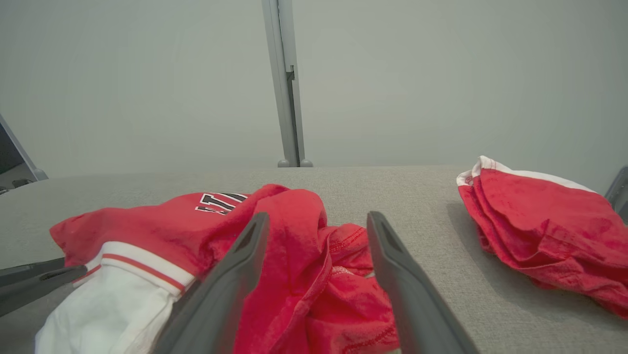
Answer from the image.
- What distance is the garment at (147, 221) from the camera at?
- 183 mm.
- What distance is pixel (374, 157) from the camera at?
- 743 mm.
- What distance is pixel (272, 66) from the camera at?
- 639 mm.
